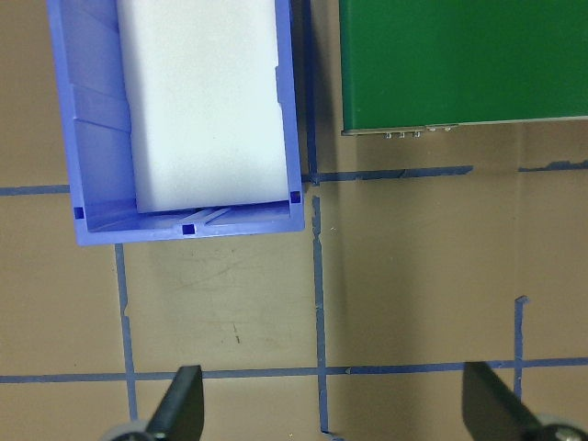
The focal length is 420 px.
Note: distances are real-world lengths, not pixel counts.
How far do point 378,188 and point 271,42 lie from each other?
20.0cm

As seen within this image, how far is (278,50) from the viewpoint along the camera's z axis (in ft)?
1.205

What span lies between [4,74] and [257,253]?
36.6 cm

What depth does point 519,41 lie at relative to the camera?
405 millimetres

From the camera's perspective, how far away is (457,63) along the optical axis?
410 millimetres

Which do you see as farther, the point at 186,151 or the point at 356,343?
the point at 356,343

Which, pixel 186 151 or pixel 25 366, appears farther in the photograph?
pixel 25 366

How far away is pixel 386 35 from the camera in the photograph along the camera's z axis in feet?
1.343

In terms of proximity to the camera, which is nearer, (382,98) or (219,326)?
(382,98)

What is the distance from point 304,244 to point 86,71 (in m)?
0.288

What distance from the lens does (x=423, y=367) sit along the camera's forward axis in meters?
0.523

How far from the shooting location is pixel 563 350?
0.513 metres

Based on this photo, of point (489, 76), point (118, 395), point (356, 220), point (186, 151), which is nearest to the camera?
point (489, 76)

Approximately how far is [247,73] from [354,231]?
215 millimetres

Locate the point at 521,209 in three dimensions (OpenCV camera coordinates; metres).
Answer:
(0.260, -0.013, 0.494)

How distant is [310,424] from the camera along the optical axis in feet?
1.763

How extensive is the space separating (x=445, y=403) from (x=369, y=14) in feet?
1.496

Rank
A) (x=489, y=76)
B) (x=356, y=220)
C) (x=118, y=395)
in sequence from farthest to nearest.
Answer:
(x=118, y=395) > (x=356, y=220) > (x=489, y=76)

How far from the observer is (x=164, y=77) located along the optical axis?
0.460m

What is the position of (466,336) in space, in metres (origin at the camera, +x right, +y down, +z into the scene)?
(0.204, 0.140, 0.516)

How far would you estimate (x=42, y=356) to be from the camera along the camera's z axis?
21.33 inches

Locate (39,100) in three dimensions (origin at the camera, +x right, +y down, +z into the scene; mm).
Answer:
(-305, -143, 502)

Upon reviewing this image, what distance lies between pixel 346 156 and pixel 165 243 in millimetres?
241
